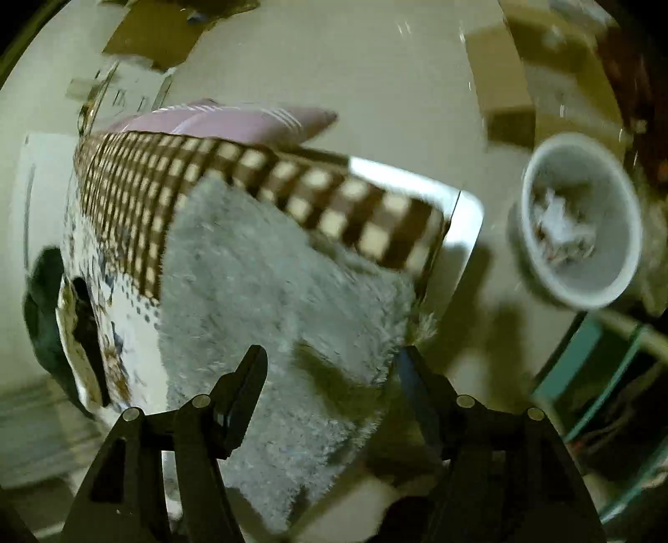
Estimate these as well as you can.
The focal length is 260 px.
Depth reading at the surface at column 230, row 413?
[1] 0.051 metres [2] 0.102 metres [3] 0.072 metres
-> [3]
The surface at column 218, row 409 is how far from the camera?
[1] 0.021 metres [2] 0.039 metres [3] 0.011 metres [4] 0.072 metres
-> [4]
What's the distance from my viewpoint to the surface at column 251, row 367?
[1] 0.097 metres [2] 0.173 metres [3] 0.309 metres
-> [1]
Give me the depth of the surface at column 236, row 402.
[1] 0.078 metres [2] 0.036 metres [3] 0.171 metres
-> [1]
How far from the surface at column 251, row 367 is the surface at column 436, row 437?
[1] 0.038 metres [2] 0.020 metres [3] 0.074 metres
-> [3]
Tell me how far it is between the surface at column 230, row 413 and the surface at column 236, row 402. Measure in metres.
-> 0.006 metres
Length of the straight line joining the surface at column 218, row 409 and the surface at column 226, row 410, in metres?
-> 0.003 metres
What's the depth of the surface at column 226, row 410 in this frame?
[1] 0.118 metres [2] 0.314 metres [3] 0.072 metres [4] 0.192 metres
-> [3]
